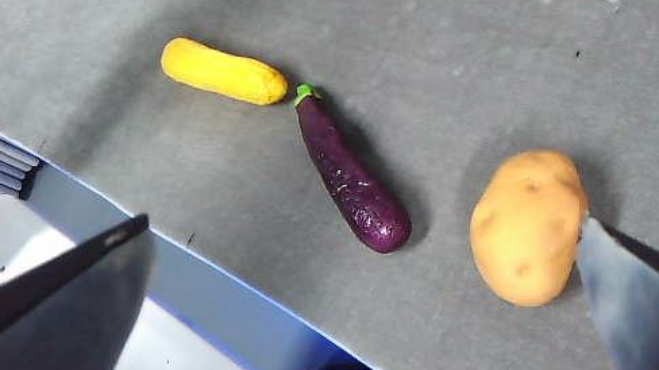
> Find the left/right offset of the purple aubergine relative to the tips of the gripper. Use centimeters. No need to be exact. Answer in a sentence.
I'd say 1 cm to the left.
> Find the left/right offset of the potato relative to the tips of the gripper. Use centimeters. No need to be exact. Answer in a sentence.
I'd say 9 cm to the right.
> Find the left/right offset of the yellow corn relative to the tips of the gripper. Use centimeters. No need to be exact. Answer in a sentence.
I'd say 12 cm to the left.
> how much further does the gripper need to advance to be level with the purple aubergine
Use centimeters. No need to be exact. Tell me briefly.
The purple aubergine: 26 cm.
